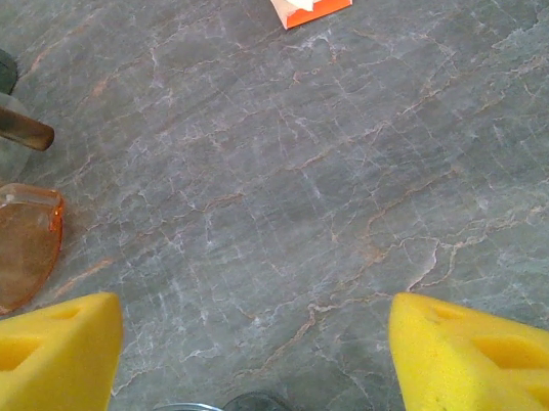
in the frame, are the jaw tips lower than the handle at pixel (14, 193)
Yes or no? Yes.
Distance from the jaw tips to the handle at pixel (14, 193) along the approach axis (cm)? Estimated 15 cm.
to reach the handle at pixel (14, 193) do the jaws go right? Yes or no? No
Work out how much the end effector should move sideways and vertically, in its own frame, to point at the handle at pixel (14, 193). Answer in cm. Shift 15 cm left and 6 cm down.
